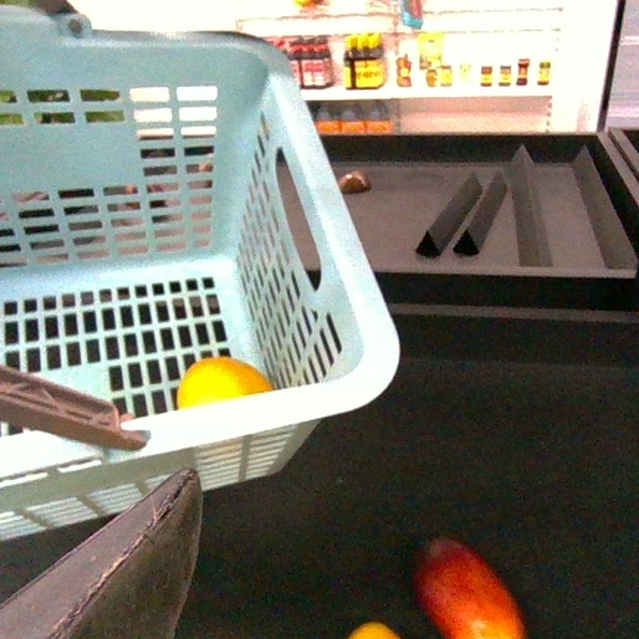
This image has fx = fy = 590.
remaining TCP advance to the lemon at 214,379 (meters) ... 0.26
required lateral move for the lemon at 214,379 ... left
